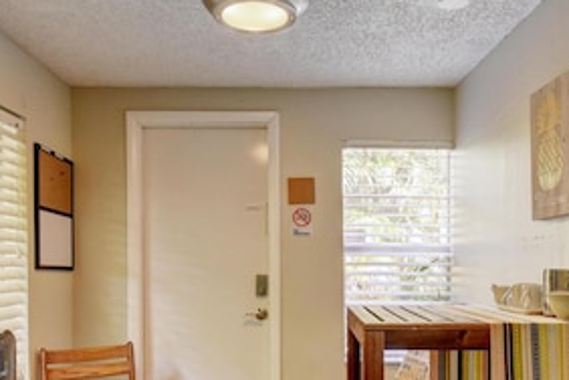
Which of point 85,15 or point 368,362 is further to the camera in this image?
point 85,15

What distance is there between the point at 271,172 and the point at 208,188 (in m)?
0.37

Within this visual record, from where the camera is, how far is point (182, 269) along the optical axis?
3.01 metres

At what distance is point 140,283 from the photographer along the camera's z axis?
116 inches

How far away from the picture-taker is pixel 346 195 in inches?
119

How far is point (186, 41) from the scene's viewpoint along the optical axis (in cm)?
250

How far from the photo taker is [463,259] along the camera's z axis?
2.83 metres

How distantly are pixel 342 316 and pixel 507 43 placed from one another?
1.56 m

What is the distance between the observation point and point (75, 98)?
10.2 ft

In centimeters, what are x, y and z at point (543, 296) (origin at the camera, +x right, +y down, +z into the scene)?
(84, 35, 164)

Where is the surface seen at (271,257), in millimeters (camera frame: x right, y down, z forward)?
(-67, 397, 2963)

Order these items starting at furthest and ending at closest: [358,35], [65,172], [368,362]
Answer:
[65,172] → [358,35] → [368,362]

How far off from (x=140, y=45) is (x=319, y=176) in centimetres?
111

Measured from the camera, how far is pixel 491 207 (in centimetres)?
249

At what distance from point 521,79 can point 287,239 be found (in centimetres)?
140

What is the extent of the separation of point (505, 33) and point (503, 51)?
8 cm

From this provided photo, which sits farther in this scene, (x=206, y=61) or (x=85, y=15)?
(x=206, y=61)

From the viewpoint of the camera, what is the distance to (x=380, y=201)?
3037mm

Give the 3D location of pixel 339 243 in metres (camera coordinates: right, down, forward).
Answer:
(0.32, 0.31, 2.94)

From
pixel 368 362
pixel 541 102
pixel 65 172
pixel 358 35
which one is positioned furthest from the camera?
pixel 65 172

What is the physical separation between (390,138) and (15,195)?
1.93 metres

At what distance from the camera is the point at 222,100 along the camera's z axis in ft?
10.1

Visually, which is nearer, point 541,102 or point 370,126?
point 541,102
